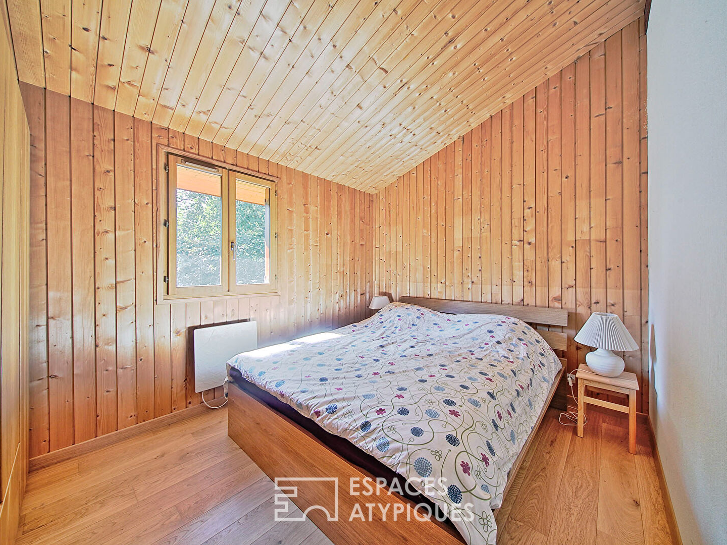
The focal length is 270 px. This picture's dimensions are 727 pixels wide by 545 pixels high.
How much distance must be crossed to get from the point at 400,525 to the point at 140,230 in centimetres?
256

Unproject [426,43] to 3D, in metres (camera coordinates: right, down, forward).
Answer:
(0.47, -1.66, 1.96)

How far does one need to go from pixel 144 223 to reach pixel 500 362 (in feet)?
9.40

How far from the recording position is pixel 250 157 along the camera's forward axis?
279 cm

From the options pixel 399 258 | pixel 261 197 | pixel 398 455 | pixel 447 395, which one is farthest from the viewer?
pixel 399 258

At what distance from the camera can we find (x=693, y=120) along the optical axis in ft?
3.19

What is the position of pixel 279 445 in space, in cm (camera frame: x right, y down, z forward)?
(-47, 99, 158)

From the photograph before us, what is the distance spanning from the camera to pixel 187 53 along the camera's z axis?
5.86 ft

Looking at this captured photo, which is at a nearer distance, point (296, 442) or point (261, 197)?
point (296, 442)

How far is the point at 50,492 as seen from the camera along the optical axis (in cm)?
164

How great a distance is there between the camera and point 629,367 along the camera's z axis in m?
2.14

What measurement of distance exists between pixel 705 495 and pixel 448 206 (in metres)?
2.82

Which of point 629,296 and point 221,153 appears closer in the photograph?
point 629,296

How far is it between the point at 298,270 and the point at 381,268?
128cm

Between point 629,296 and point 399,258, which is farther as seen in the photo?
point 399,258

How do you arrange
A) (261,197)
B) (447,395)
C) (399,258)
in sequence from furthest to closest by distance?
(399,258)
(261,197)
(447,395)

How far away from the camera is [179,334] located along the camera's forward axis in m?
2.41

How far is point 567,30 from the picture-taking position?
6.81 feet

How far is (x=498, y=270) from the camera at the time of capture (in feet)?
9.31

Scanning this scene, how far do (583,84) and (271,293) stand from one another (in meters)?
3.56

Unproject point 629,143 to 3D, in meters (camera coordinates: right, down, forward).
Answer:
(2.20, -1.06, 2.14)

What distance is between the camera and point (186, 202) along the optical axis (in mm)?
2446

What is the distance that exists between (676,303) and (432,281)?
88.4 inches
